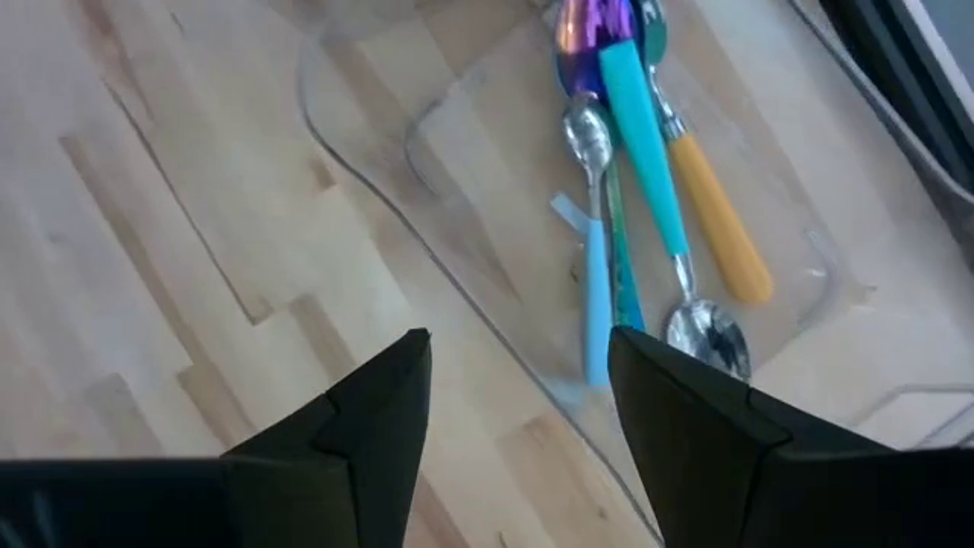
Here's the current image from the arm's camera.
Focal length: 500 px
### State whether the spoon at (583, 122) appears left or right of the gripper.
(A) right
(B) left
A

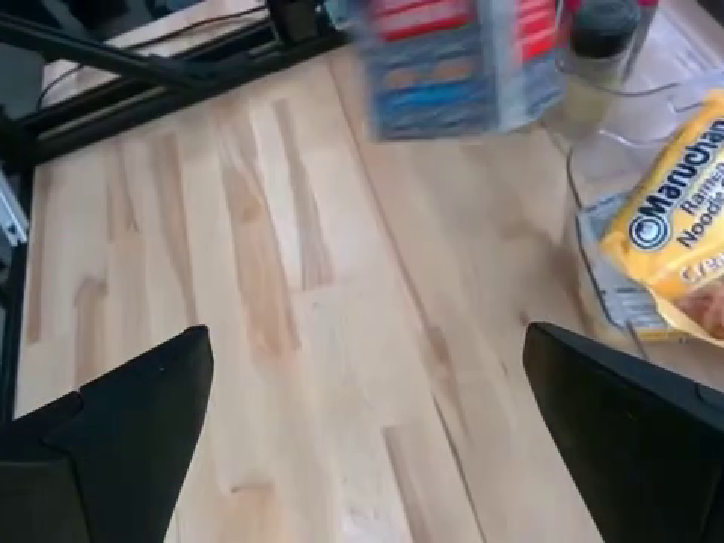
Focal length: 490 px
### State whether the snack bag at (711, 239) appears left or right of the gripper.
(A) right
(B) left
A

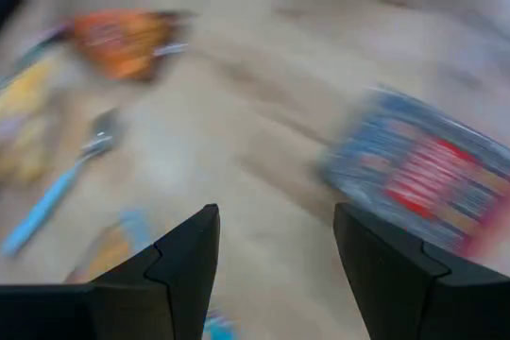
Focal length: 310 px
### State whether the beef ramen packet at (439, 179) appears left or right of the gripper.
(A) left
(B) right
B

